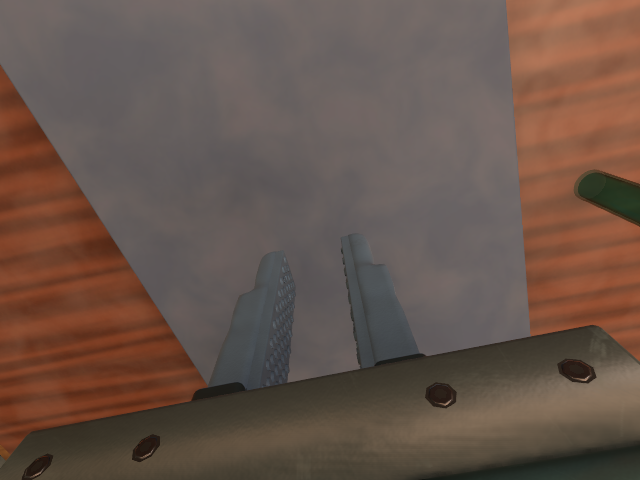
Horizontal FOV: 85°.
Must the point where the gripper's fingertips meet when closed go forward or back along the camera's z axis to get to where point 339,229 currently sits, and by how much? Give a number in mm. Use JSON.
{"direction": "forward", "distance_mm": 75}

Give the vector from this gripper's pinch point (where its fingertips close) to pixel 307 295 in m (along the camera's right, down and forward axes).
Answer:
(-0.008, 0.030, 0.096)

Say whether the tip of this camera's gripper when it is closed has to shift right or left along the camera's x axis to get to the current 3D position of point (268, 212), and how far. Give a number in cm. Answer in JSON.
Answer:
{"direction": "left", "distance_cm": 3.2}

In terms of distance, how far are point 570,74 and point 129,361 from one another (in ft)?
1.309

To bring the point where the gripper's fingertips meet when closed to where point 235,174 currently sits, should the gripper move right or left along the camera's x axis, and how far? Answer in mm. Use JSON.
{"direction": "left", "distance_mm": 50}

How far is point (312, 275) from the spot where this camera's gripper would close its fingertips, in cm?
9.1

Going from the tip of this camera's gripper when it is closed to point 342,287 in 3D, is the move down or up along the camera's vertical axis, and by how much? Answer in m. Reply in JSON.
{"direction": "down", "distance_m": 0.024}

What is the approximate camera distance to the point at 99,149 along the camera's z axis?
20.2 centimetres

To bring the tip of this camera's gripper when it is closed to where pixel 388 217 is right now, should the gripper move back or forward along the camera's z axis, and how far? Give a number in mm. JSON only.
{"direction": "forward", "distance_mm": 72}

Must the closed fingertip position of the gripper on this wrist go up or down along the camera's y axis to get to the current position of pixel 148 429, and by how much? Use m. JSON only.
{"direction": "down", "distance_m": 0.025}

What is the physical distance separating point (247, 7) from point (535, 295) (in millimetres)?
291

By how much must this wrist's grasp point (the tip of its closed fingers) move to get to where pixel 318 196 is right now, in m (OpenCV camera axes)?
(0.000, -0.037, 0.065)

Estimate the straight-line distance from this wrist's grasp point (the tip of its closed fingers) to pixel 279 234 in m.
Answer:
0.081

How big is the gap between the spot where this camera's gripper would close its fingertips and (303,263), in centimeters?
8.6

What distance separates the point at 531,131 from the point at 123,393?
40.2cm

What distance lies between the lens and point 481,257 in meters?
0.238

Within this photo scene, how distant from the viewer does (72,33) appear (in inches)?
6.98

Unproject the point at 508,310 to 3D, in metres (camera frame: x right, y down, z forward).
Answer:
(0.140, 0.052, 0.258)

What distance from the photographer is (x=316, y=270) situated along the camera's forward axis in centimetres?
24.0

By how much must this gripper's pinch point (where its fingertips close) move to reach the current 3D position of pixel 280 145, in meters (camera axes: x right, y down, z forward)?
(-0.022, -0.065, 0.051)
